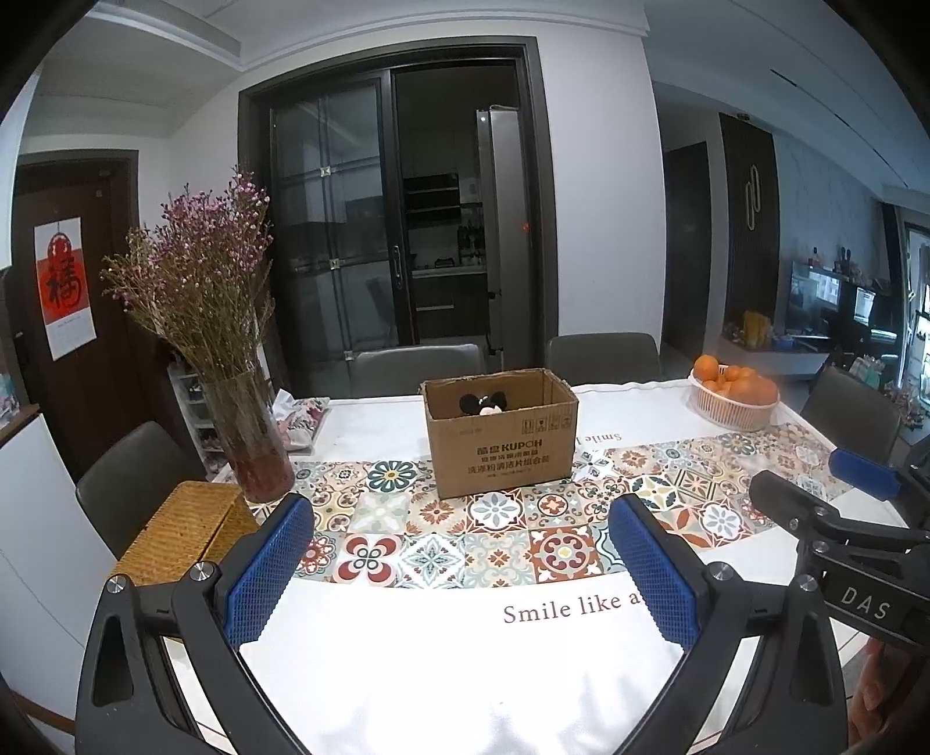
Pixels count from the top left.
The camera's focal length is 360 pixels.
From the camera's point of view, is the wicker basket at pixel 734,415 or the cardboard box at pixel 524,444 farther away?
the wicker basket

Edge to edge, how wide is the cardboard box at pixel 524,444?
roughly 23.4 cm

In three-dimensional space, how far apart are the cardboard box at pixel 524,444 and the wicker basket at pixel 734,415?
roughly 53.9 cm

